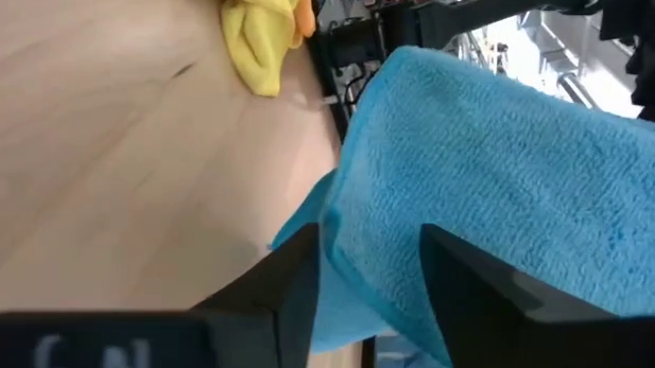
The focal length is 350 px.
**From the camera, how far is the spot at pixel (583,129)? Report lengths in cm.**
12.0 cm

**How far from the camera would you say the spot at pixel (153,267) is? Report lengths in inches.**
6.5 in

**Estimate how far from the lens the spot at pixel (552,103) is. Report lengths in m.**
0.125 m

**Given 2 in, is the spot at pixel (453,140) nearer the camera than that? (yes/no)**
no

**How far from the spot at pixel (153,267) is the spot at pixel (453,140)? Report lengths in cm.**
14.7 cm

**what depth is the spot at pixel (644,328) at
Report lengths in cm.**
3.2 cm

